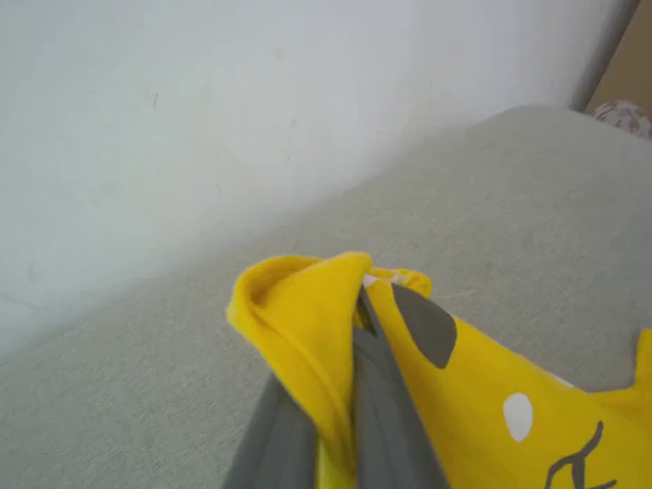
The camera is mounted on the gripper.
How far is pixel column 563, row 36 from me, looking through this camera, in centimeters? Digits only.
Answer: 64.6
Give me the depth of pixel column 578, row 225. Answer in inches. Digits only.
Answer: 13.4
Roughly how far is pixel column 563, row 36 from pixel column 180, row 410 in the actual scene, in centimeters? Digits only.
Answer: 88.3
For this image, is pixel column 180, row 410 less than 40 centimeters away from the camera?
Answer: yes
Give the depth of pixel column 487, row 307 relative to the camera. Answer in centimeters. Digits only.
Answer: 28.3
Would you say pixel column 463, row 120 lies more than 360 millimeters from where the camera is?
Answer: yes
